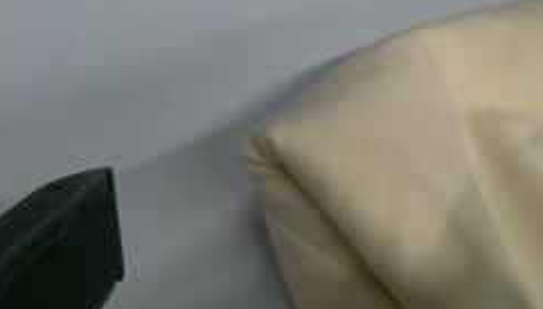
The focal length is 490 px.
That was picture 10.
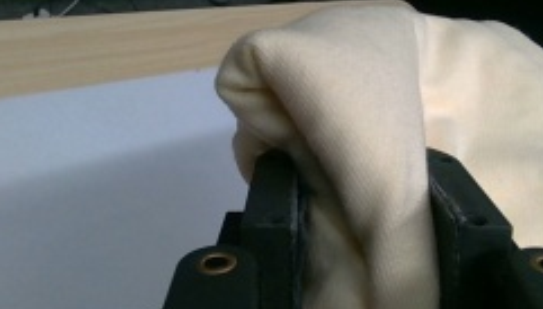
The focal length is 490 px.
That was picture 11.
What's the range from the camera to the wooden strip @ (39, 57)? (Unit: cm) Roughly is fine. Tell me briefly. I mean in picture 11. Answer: Roughly 39 centimetres from the viewpoint.
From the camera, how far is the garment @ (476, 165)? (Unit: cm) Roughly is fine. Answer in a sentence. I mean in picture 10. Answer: I'd say 13 centimetres.
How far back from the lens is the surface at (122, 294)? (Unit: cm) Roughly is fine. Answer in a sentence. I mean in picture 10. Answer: That's 12 centimetres.
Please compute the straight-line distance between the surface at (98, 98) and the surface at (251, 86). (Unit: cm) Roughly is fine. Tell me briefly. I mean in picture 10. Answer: Looks like 5 centimetres.
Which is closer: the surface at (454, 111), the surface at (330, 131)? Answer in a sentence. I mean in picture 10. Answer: The surface at (330, 131) is nearer the lens.
